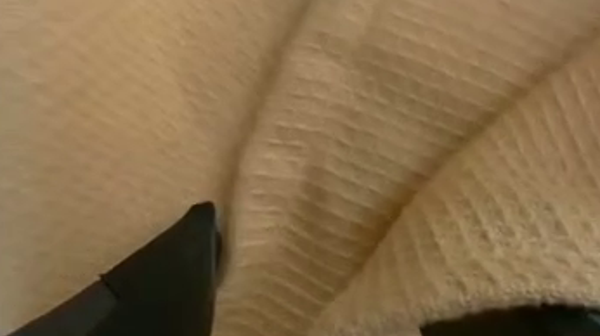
camera to the surface at (85,54) longer than camera to the surface at (132,297)?
Answer: Yes
distance camera the surface at (215,205)
Report lengths in centimetres. A rough figure will do.
Answer: Roughly 11 cm
What's the depth of the surface at (236,97) in this frame (centimetres)? A rough figure will do.
Answer: Roughly 12 cm
Measure the straight-line distance from the surface at (507,0) to the surface at (78,252). Report lengths in centimetres. A rough figure will do.
Answer: Roughly 10 cm
What's the range from the camera to the surface at (13,99) (centimetres)? A rough figure will do.
Answer: Roughly 11 cm
How far is the surface at (507,0) from me, looking through this camera (centimetres)? A rough figure will do.
Answer: Roughly 11 cm
depth from camera for the surface at (78,252)
Report lengths in centimetres. A rough figure will do.
Answer: Roughly 11 cm
